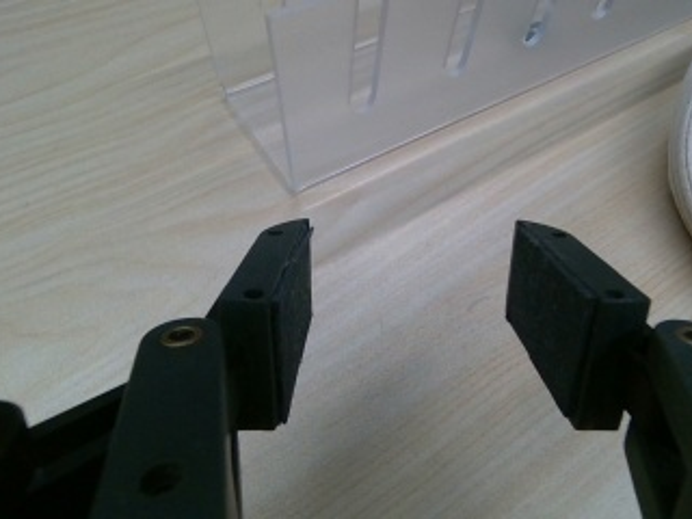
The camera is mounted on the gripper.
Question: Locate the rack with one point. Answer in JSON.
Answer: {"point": [398, 76]}

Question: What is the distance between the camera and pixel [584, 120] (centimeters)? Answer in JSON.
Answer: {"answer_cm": 19.3}

